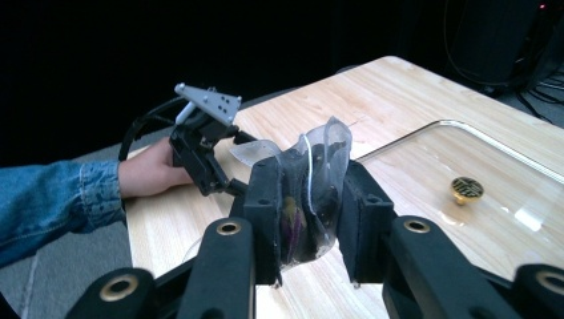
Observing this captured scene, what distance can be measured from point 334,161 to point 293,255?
0.106 ft

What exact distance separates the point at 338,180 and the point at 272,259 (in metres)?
0.03

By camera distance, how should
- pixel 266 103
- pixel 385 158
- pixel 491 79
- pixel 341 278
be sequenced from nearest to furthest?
pixel 341 278, pixel 385 158, pixel 266 103, pixel 491 79

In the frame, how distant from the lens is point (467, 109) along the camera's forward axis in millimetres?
474

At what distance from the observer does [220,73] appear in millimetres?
1135

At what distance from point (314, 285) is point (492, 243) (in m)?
0.20

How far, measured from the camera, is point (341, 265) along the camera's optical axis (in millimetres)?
307

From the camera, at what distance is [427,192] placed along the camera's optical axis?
1.193 feet

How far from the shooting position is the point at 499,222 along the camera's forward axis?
1.053ft

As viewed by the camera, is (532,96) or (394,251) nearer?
(394,251)

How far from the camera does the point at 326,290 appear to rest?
29.0 centimetres

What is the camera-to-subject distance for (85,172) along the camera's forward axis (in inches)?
13.97

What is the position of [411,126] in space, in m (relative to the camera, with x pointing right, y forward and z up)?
(0.208, 0.460, 0.052)

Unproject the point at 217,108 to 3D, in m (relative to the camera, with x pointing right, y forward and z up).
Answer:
(-0.072, 0.327, 0.058)

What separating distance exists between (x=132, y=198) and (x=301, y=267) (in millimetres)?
265

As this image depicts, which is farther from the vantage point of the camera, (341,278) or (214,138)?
(214,138)

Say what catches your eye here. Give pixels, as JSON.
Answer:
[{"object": "crumpled clear packet", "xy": [326, 150]}]

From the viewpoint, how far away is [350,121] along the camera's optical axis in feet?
1.60
